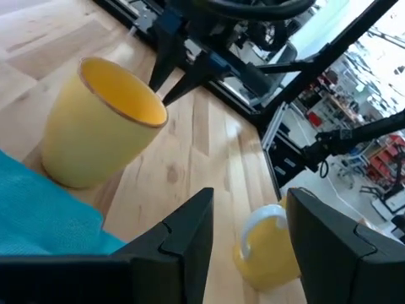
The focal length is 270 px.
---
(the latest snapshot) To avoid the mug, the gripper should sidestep right.
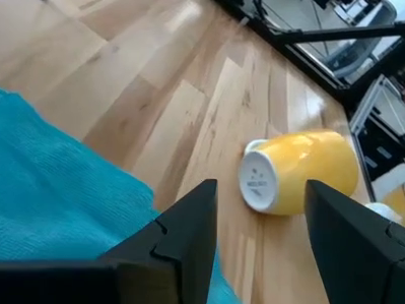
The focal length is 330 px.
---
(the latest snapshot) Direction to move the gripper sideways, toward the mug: right.
